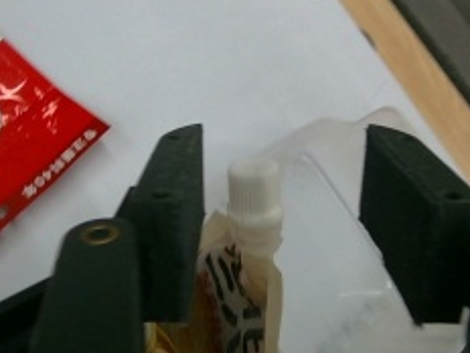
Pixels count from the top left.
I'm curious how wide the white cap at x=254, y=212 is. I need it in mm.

16 mm.

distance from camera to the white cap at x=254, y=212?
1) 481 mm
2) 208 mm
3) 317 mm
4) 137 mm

4

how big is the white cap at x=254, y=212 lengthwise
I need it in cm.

3.1 cm.

